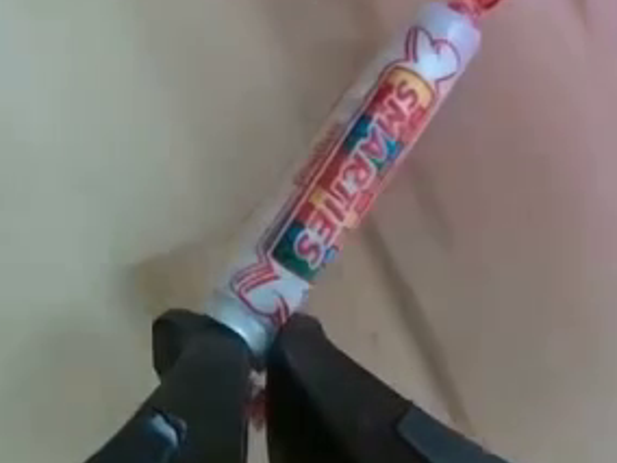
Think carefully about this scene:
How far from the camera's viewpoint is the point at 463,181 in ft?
0.453

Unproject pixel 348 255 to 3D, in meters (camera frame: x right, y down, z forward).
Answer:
(0.007, 0.004, 0.135)

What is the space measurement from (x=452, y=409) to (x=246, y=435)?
0.075m

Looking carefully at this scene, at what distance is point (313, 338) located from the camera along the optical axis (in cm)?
9.9

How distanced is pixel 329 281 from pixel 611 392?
0.056 meters

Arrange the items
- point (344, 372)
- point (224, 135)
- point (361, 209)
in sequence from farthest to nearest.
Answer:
point (224, 135)
point (361, 209)
point (344, 372)

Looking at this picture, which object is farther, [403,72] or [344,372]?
[403,72]

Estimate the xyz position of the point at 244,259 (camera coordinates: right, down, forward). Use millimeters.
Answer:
(-10, 4, 106)

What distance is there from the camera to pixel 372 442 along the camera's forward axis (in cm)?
7.0

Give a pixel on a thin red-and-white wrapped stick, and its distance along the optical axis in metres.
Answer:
(363, 151), 0.113 metres

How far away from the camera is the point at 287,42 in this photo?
13.6cm

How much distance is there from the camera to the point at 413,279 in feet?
0.447

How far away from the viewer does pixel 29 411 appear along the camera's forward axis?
127mm

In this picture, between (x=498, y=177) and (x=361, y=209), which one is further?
(x=498, y=177)

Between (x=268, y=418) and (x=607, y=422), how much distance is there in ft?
0.235

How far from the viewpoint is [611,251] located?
0.140 m

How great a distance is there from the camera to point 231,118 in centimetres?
13.4
